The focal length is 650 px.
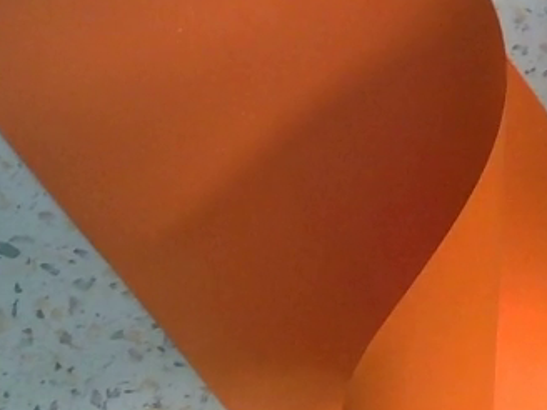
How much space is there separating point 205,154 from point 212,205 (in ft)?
0.036

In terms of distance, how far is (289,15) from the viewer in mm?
140

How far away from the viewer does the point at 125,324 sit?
0.138 meters

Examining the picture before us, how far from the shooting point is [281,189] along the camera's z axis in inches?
5.47

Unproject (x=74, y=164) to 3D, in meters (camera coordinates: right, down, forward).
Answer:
(-0.041, -0.008, 0.139)

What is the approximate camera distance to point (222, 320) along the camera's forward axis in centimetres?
13.8

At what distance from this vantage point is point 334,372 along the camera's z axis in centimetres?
13.8

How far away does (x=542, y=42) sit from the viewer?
0.140m

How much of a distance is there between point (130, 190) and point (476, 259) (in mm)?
75

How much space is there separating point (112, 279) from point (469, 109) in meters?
0.084

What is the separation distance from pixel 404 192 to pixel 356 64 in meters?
0.029

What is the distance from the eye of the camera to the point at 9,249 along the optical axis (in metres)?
0.139

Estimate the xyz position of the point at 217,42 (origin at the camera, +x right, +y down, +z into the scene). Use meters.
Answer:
(-0.011, -0.034, 0.140)

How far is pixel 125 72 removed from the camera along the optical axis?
14.0cm

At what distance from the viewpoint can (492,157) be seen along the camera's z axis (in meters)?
0.139

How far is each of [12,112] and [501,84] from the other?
0.339 ft

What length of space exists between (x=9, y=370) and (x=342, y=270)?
0.238 feet

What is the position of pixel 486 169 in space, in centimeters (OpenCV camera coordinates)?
(4.7, -0.8, 13.9)
